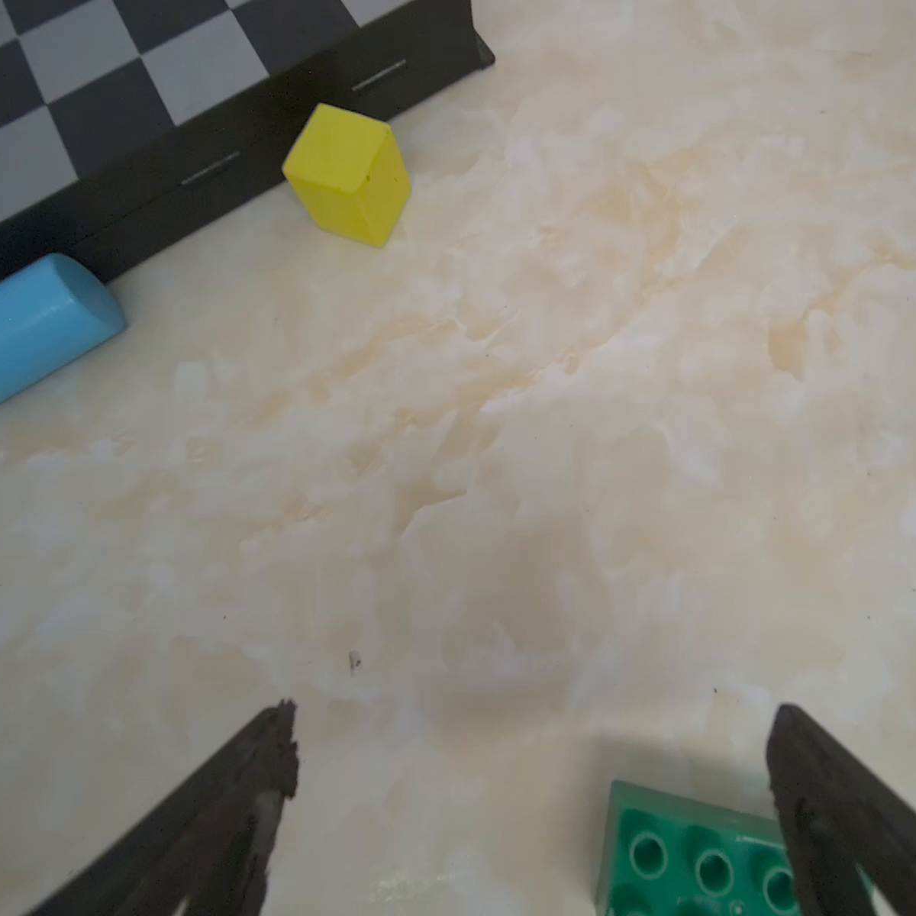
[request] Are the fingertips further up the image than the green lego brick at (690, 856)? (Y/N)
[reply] Y
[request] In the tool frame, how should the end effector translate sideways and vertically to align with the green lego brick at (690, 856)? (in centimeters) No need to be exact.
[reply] 4 centimetres to the right, 5 centimetres down
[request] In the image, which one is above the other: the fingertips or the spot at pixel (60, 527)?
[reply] the spot at pixel (60, 527)
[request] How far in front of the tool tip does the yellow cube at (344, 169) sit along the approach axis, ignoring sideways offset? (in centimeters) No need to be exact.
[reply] 13 centimetres
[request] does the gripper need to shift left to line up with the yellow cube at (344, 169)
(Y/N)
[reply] Y
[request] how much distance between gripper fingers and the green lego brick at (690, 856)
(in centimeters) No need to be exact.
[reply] 7 centimetres
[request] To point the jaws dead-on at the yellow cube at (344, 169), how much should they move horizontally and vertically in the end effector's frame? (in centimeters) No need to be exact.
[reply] 6 centimetres to the left, 9 centimetres up
